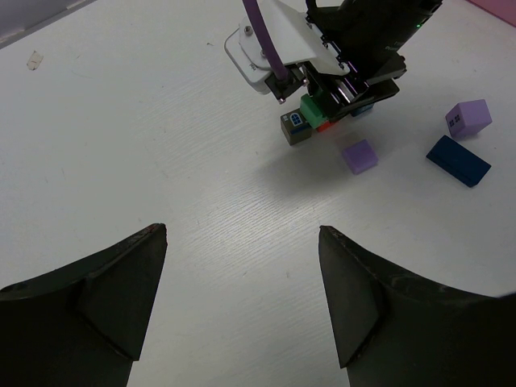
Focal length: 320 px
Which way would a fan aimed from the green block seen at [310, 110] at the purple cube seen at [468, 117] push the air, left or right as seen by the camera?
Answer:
right
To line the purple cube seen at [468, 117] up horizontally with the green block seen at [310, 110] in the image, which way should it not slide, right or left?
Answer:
right
